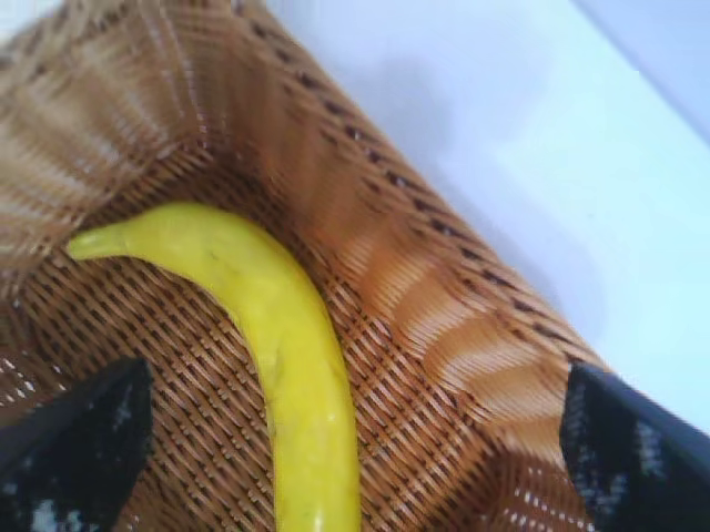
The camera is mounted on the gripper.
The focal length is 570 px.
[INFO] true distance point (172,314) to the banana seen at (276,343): 0.062 m
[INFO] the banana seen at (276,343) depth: 0.215 m
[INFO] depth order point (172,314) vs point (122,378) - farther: point (172,314)
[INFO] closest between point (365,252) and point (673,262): point (365,252)
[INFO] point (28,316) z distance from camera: 0.246 m
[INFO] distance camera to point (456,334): 0.217 m
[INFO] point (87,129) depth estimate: 0.221 m
